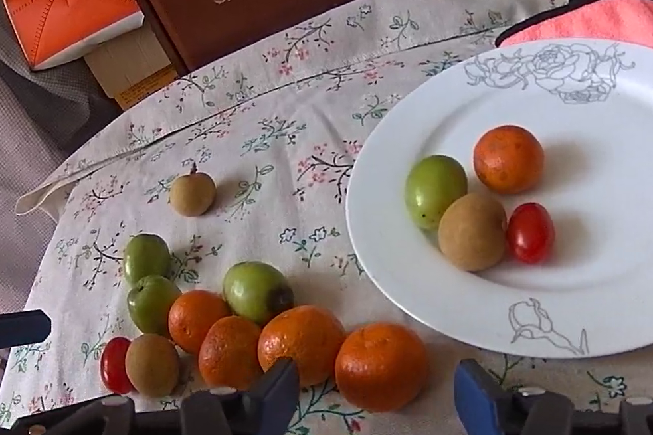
| the tomato at <531, 230> distance to camera | 179 mm. |
| est. distance the brown fruit at <471, 236> to the tomato at <531, 230> | 23 mm. |
| width of the tomato at <531, 230> in scene | 19 mm. |
| width of the brown fruit at <471, 236> in scene | 26 mm. |
| the brown fruit at <471, 236> observed depth | 183 mm. |
